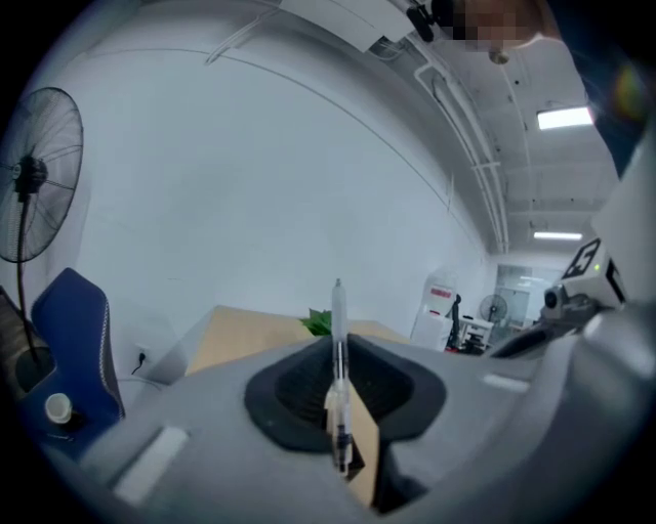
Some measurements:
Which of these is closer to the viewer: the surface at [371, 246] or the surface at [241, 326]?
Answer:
The surface at [241, 326]
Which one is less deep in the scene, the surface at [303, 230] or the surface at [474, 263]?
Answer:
The surface at [303, 230]
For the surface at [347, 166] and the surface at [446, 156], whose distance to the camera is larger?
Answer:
The surface at [446, 156]
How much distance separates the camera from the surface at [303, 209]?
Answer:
79.5 cm
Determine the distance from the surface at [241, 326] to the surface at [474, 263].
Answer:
376.4 cm
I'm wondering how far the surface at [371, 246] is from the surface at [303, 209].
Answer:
51.7 cm
